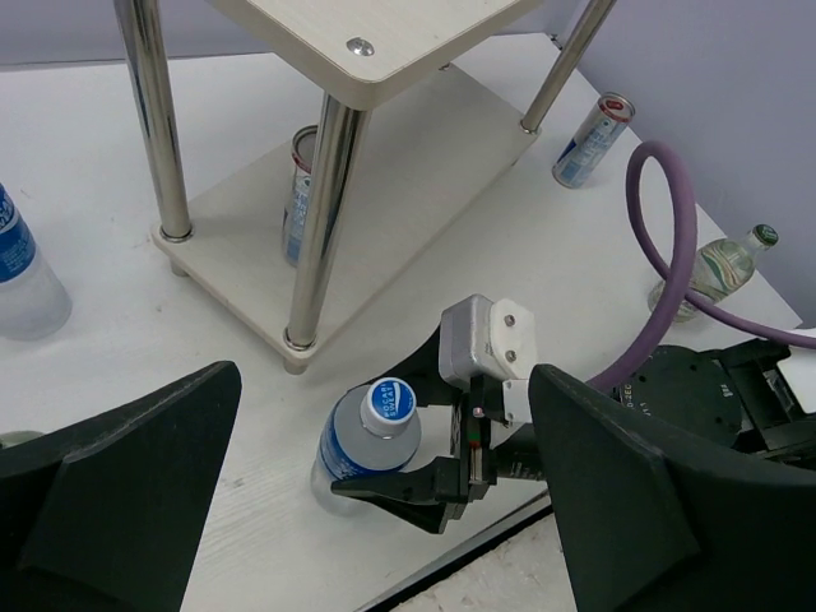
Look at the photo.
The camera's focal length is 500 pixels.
Planning a pinch grasp on the can @ (607, 120): how wide is it?
(A) 5.1 cm
(B) 3.0 cm
(A)
What's the camera depth reading for the green cap?
(A) 53.6 cm
(B) 25.5 cm
(A)
